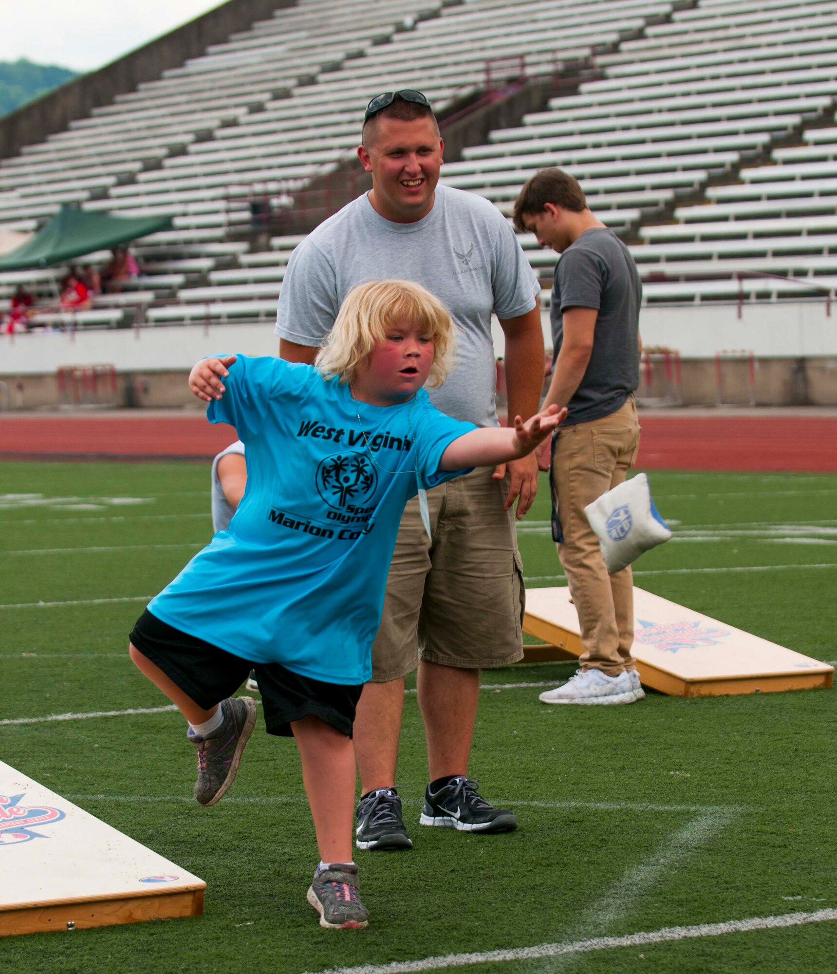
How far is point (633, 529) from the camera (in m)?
7.654
